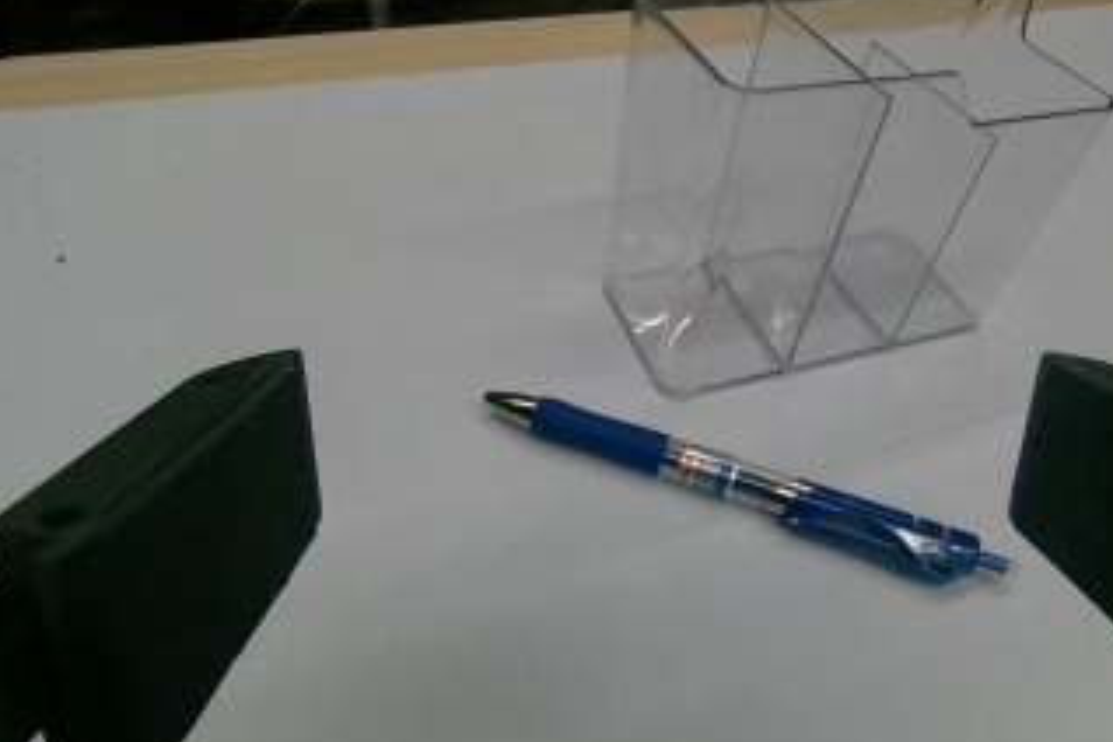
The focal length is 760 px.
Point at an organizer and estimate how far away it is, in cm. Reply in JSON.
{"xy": [859, 134], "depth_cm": 19.1}
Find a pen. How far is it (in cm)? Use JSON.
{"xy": [932, 551], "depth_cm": 19.9}
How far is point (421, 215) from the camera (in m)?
0.29
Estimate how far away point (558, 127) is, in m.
0.34
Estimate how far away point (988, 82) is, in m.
0.23
